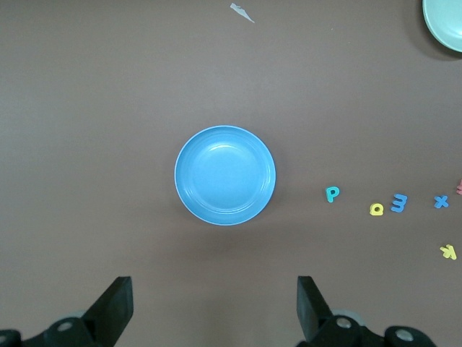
Do you know how wide the blue plate at (225, 170) is? Use m.
0.197 m, roughly.
Need depth of the blue plate at (225, 170) from the camera. Use m.
Around 0.562 m.
